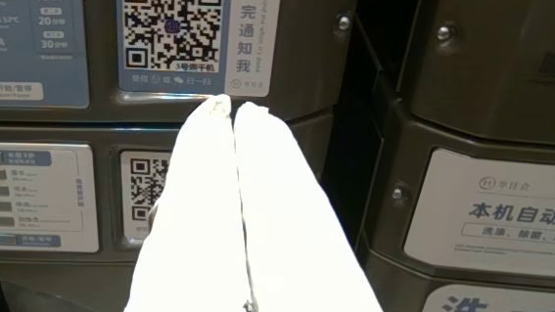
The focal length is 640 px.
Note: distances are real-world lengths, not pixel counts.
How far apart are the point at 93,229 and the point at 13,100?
0.12 meters

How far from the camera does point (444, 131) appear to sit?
1.550 ft

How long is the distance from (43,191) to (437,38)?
0.957 ft

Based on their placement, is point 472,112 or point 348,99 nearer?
point 472,112

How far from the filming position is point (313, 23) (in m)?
0.42

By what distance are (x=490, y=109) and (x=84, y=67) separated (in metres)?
0.27

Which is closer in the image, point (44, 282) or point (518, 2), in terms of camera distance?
point (518, 2)

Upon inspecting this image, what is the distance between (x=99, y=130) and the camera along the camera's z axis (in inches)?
16.97

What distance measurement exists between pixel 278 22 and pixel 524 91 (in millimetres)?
164

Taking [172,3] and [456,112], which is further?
[456,112]

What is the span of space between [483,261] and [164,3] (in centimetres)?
31.9

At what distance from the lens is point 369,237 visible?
553mm

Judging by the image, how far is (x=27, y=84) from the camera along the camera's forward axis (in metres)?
0.40

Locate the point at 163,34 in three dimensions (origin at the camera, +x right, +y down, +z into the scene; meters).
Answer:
(-0.071, -0.076, 0.398)

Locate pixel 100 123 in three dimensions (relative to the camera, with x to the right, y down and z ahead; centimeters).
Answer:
(-12.2, -2.3, 43.2)

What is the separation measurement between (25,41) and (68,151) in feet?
0.28

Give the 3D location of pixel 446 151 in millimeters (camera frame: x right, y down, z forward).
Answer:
(116, -3, 476)

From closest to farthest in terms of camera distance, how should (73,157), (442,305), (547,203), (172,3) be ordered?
(172,3), (73,157), (547,203), (442,305)

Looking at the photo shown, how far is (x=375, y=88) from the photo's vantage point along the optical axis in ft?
1.64

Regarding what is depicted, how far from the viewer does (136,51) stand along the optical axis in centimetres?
40.1

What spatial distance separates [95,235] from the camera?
0.49 m

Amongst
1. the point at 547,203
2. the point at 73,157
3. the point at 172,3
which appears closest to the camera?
the point at 172,3

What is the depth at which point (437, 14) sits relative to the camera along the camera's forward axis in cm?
43.6
